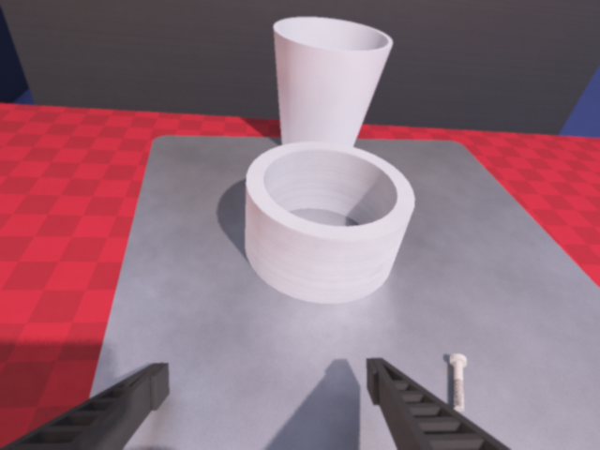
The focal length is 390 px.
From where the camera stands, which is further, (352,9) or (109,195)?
(352,9)

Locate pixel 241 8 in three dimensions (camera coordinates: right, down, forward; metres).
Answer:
(-0.072, -0.266, 0.478)

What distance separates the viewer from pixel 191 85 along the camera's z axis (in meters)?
0.533

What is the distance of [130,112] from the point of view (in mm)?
366

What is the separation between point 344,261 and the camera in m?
0.193

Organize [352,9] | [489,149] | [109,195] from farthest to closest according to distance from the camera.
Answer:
[352,9] > [489,149] > [109,195]

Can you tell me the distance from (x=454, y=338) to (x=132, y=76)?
1.663 feet

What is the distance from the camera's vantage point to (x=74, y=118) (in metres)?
0.346

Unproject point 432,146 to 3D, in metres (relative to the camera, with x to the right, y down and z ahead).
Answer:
(0.128, -0.075, 0.373)

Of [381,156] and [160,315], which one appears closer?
[160,315]

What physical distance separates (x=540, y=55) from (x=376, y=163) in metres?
0.472

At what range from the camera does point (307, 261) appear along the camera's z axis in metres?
0.195

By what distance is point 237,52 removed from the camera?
1.672ft

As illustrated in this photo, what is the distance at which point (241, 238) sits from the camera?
24.7 cm

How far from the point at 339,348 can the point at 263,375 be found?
4.0 cm

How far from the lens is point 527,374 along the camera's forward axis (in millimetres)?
193

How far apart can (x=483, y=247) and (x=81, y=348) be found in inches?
9.69
